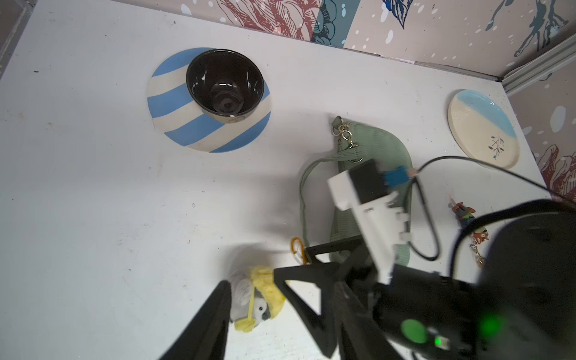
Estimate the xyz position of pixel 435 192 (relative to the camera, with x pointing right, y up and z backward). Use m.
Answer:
(0.314, -0.032, -0.420)

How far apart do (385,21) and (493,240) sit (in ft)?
1.80

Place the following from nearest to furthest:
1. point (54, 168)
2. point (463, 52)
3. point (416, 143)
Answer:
point (54, 168) → point (416, 143) → point (463, 52)

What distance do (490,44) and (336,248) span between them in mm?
746

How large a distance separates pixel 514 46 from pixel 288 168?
76.3 centimetres

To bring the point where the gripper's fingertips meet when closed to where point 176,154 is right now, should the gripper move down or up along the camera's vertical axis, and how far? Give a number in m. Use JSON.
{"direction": "up", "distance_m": 0.081}

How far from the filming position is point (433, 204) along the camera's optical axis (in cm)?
40.9

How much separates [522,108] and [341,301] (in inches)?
36.32

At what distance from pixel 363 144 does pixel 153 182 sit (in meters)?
0.38

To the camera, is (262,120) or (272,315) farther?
(262,120)

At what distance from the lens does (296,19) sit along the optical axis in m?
0.46

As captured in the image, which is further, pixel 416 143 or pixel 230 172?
pixel 416 143

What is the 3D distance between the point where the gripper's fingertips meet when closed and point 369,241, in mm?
97

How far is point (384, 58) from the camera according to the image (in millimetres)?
515

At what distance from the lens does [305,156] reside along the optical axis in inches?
14.64

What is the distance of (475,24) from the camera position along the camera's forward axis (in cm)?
51.3

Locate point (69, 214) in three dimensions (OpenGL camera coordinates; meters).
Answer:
(-0.280, -0.048, -0.262)

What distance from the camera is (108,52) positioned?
0.34 m

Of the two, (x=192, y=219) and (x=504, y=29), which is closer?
(x=192, y=219)

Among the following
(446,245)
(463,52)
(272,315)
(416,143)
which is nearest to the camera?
(272,315)

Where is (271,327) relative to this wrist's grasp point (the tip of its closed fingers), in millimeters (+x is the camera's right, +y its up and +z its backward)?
(-18, -144, -182)

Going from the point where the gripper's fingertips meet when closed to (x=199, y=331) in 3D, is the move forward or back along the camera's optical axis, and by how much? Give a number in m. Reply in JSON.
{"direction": "back", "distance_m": 0.029}

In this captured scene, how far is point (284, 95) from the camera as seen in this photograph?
1.322 feet

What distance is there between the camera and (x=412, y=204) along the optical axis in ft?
1.30

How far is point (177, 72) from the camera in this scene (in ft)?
1.17

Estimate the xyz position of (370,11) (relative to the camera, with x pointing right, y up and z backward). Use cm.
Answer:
(19.9, 35.4, -46.5)

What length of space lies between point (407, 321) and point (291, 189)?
227 mm
